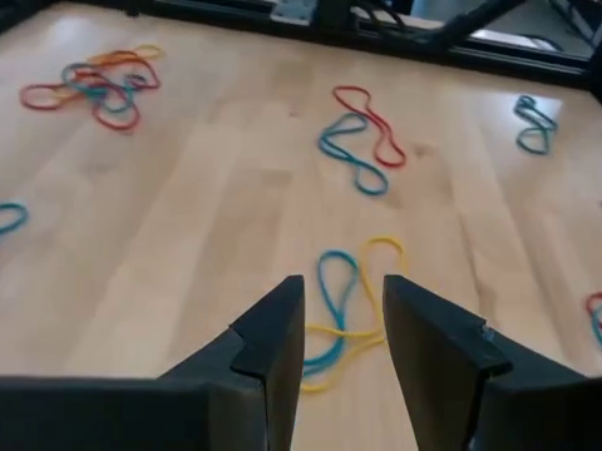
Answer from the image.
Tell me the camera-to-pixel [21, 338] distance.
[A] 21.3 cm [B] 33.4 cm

[A]

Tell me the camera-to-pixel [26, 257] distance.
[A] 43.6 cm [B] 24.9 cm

[B]

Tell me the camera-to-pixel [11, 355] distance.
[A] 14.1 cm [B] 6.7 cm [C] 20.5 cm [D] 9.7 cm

[C]

